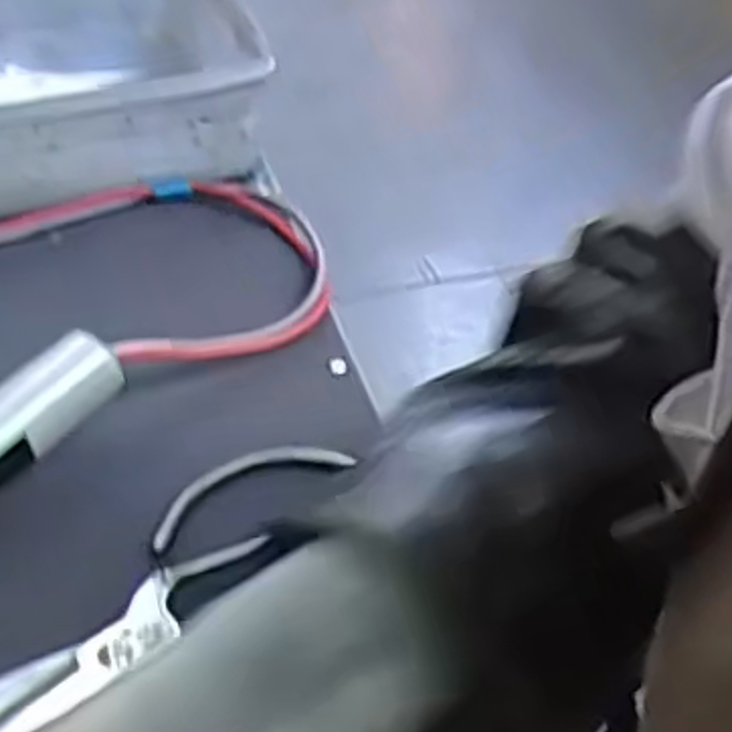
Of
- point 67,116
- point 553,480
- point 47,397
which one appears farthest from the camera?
point 67,116

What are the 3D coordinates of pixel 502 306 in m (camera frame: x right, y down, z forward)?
(0.202, -0.088, 1.722)

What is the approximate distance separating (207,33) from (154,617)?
41.6cm

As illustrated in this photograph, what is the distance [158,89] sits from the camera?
55.7 cm

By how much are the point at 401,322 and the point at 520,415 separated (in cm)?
132.4

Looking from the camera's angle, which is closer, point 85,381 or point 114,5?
point 85,381

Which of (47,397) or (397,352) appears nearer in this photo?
(47,397)

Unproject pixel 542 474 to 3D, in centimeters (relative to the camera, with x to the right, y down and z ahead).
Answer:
(4.6, 2.8, 30.1)

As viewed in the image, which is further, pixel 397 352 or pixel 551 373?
pixel 397 352

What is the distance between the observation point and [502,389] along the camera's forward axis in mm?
319

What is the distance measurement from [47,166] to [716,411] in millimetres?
394

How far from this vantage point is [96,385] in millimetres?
443

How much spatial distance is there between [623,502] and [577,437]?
0.073ft

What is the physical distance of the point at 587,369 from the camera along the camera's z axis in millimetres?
319

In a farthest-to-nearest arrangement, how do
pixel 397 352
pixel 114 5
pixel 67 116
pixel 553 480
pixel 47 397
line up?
1. pixel 397 352
2. pixel 114 5
3. pixel 67 116
4. pixel 47 397
5. pixel 553 480

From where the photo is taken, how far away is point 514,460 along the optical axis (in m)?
0.298

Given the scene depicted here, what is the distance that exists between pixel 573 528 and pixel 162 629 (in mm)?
155

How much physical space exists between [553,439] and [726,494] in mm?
95

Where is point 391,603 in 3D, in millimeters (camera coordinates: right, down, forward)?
(6, 55, 264)

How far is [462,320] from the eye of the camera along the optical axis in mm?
1673

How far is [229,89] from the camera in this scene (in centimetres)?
57.8

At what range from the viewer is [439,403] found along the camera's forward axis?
1.041ft

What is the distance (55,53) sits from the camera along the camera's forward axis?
67.7cm
